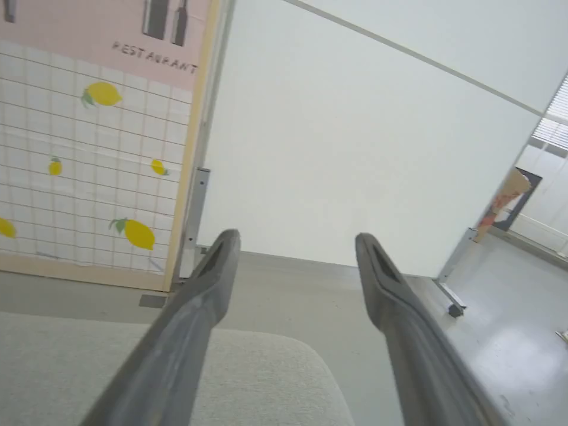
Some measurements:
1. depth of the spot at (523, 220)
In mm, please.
2556 millimetres
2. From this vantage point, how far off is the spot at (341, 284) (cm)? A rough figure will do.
124 centimetres
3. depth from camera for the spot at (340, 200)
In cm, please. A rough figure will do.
106 centimetres
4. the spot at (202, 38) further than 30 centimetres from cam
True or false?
True
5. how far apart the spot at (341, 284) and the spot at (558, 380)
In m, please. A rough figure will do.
0.89 metres
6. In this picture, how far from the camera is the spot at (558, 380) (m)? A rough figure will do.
1.07 metres
